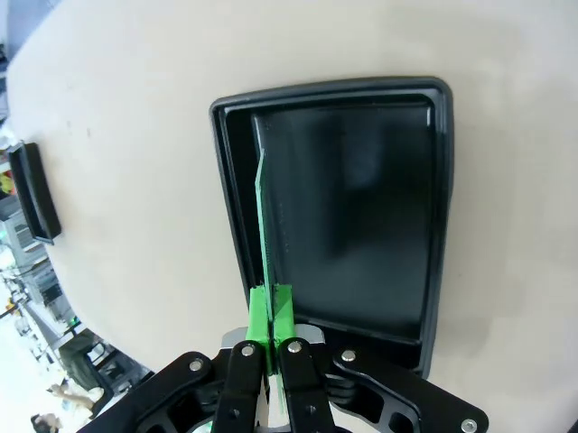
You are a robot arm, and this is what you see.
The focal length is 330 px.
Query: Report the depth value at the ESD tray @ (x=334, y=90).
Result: ~15.2 centimeters
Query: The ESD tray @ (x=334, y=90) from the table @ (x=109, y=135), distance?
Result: ~26.1 centimeters
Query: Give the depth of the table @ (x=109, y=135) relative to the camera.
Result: ~30.1 centimeters
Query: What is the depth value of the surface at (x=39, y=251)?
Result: ~169.8 centimeters
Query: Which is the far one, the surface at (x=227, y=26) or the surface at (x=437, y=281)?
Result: the surface at (x=227, y=26)
